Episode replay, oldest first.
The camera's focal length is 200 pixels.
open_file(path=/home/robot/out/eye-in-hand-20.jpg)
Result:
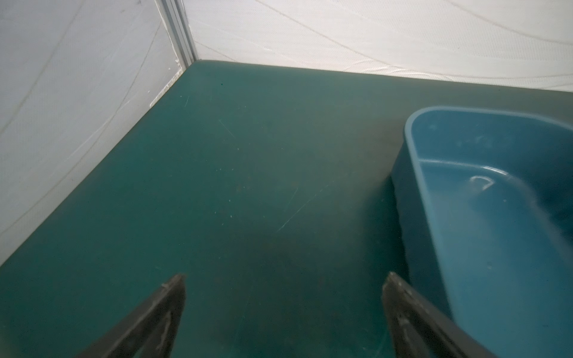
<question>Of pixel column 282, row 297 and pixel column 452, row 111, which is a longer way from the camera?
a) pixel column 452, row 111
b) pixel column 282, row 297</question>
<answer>a) pixel column 452, row 111</answer>
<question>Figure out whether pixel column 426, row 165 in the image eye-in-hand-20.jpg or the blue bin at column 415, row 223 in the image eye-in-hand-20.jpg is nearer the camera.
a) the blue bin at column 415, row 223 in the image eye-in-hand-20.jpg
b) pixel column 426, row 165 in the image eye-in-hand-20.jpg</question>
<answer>a) the blue bin at column 415, row 223 in the image eye-in-hand-20.jpg</answer>
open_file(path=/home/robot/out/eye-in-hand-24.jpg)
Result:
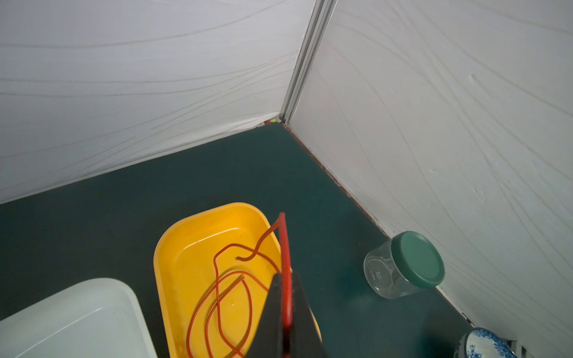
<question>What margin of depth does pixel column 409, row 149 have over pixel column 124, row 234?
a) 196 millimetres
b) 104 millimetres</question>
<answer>b) 104 millimetres</answer>
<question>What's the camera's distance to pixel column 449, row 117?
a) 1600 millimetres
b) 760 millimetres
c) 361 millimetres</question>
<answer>c) 361 millimetres</answer>
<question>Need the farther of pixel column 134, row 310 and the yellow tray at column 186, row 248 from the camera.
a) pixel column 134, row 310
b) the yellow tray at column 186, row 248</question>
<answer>b) the yellow tray at column 186, row 248</answer>
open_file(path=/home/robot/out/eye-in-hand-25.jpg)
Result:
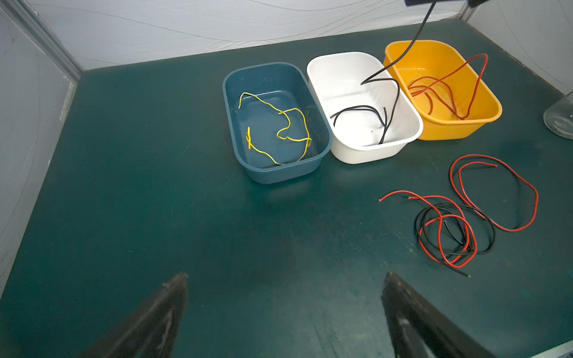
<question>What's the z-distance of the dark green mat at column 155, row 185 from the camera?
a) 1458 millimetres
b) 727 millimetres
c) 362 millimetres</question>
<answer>c) 362 millimetres</answer>
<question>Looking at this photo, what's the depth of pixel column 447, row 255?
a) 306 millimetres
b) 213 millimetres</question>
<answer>a) 306 millimetres</answer>
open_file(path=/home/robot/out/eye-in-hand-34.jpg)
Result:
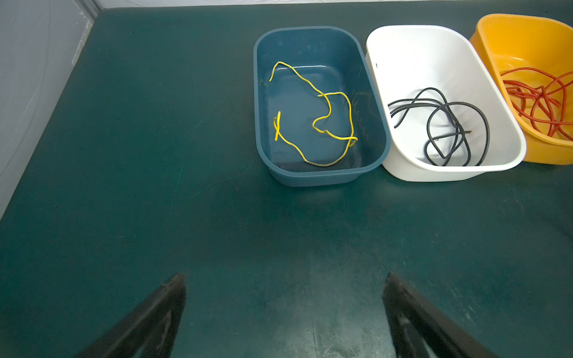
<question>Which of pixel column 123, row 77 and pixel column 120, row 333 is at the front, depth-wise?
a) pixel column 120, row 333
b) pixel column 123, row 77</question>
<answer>a) pixel column 120, row 333</answer>
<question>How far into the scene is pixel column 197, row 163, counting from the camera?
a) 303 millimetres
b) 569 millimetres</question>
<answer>a) 303 millimetres</answer>
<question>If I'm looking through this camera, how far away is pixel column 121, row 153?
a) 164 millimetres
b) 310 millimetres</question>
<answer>b) 310 millimetres</answer>
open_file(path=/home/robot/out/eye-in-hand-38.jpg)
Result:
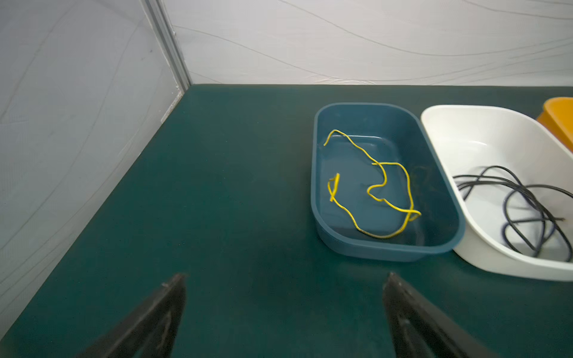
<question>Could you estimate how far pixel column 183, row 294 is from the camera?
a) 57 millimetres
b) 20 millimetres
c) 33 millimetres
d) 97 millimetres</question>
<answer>d) 97 millimetres</answer>
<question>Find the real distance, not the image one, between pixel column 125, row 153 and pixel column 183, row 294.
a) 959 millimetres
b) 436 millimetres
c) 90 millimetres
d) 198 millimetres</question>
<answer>b) 436 millimetres</answer>
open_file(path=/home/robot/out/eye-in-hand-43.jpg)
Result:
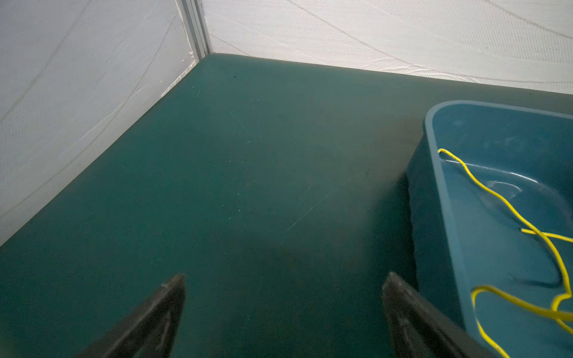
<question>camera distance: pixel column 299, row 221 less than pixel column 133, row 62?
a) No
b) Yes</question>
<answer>b) Yes</answer>
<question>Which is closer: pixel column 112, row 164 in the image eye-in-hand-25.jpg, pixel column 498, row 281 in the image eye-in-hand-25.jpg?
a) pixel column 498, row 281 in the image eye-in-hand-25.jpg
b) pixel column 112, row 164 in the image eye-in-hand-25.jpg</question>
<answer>a) pixel column 498, row 281 in the image eye-in-hand-25.jpg</answer>
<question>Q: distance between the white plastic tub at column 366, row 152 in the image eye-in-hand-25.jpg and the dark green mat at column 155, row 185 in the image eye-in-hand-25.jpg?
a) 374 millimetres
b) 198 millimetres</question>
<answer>a) 374 millimetres</answer>
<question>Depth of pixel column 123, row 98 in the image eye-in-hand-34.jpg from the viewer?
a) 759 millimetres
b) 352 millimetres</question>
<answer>b) 352 millimetres</answer>
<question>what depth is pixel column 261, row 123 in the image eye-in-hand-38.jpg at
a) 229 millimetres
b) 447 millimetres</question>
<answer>b) 447 millimetres</answer>
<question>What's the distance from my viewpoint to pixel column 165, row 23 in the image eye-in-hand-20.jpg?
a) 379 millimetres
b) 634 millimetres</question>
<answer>a) 379 millimetres</answer>
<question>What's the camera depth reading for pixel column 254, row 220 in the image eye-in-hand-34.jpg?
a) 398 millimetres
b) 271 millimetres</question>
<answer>b) 271 millimetres</answer>
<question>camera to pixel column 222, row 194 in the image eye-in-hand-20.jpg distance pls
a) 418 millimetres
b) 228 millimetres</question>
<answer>b) 228 millimetres</answer>
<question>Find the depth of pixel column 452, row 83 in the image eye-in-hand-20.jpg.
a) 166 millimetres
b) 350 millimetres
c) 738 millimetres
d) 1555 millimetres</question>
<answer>b) 350 millimetres</answer>
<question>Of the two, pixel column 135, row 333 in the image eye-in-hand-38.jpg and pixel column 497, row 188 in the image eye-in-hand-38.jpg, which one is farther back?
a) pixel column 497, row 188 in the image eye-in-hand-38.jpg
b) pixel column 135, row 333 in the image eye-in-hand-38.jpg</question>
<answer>a) pixel column 497, row 188 in the image eye-in-hand-38.jpg</answer>
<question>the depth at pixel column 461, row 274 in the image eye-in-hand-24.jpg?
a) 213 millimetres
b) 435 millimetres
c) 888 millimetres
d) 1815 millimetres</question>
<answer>b) 435 millimetres</answer>
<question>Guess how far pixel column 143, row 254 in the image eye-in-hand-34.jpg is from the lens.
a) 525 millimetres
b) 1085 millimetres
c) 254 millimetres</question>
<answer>c) 254 millimetres</answer>
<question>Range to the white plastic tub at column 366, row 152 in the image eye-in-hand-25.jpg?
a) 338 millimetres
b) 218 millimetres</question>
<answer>a) 338 millimetres</answer>
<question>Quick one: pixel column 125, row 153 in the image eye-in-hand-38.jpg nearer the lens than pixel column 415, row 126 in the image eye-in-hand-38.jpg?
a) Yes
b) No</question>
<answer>b) No</answer>
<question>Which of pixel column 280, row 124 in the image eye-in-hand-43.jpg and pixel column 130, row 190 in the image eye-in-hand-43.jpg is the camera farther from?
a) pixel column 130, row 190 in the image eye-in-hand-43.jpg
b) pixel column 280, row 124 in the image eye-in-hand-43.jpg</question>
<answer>b) pixel column 280, row 124 in the image eye-in-hand-43.jpg</answer>
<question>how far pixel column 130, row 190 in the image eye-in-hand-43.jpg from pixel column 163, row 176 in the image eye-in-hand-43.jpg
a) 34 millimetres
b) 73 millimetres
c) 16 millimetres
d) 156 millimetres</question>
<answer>a) 34 millimetres</answer>
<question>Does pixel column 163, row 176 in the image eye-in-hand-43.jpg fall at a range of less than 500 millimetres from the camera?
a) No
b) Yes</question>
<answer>b) Yes</answer>
